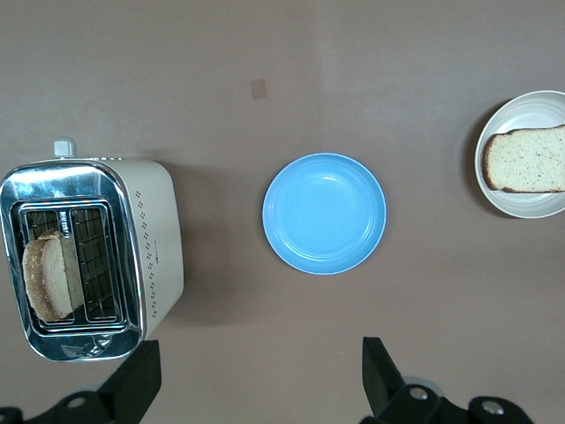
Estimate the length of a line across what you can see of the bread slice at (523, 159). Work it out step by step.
Actual size ≈ 9.9 cm
Edges: (523, 129), (523, 192)
Size in pixels = 192 - 129 = 63 px
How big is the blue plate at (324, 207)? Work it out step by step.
Actual size ≈ 20.0 cm
Edges: (262, 213), (385, 213)
Size in pixels = 385 - 262 = 123 px
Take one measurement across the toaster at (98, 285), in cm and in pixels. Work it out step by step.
Actual size ≈ 24.9 cm
Edges: (81, 158), (109, 358)
Size in pixels = sqrt((109 - 81)^2 + (358 - 158)^2) = 202 px
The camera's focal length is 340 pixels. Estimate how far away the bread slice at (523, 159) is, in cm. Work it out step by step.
Depth = focal length * actual size / size in pixels = 340 * 9.9 / 63 = 53.4 cm
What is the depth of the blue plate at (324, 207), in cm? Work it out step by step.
Depth = focal length * actual size / size in pixels = 340 * 20.0 / 123 = 55.3 cm
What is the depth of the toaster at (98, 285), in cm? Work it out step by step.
Depth = focal length * actual size / size in pixels = 340 * 24.9 / 202 = 41.9 cm
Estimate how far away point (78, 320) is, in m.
0.417
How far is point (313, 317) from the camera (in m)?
0.607
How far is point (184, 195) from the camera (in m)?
0.572
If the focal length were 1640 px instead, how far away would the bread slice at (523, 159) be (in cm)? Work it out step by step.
Depth = focal length * actual size / size in pixels = 1640 * 9.9 / 63 = 257.7 cm
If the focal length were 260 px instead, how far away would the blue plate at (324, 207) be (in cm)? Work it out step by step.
Depth = focal length * actual size / size in pixels = 260 * 20.0 / 123 = 42.3 cm
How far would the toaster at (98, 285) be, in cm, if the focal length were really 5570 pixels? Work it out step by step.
Depth = focal length * actual size / size in pixels = 5570 * 24.9 / 202 = 686.6 cm
